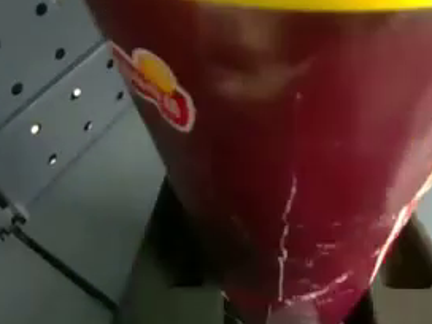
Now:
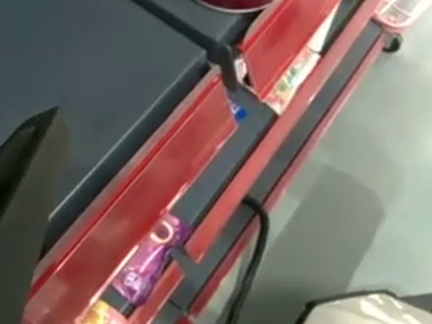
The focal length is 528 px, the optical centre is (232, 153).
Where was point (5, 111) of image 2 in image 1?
out of view
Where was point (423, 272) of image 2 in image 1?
out of view
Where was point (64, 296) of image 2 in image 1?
out of view
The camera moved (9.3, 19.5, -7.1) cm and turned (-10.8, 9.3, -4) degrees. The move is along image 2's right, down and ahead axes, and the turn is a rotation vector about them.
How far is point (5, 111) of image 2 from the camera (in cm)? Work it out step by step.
Match in image 1: out of view, so can't triangulate
Depth by eye ~ 23.9 cm
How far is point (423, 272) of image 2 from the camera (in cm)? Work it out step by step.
Match in image 1: out of view, so can't triangulate
Depth by eye ~ 121.8 cm
